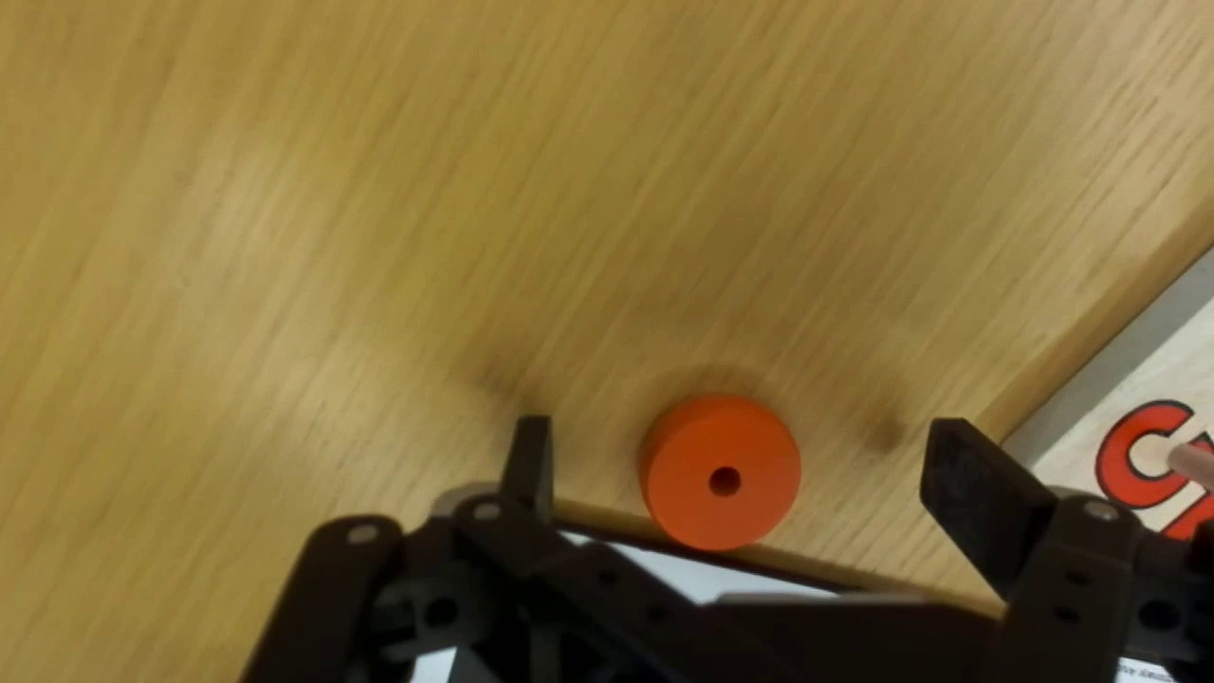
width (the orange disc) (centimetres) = 3.7
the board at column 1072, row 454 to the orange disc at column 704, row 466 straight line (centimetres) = 8.5
